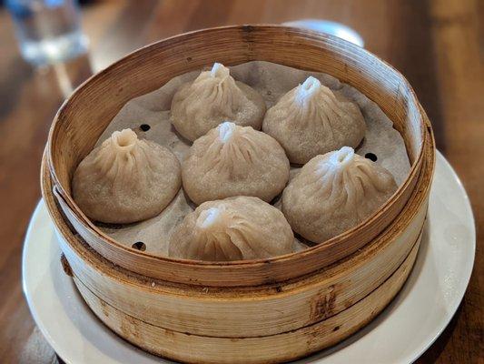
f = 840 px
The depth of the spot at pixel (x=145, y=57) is 48.5 cm.
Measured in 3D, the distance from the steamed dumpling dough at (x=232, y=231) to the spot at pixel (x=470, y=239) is 13.2 cm.
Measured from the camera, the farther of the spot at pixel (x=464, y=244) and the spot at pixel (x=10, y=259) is the spot at pixel (x=10, y=259).
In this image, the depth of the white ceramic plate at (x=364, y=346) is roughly 40.6 cm.
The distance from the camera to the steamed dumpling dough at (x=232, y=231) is 40.0 cm.
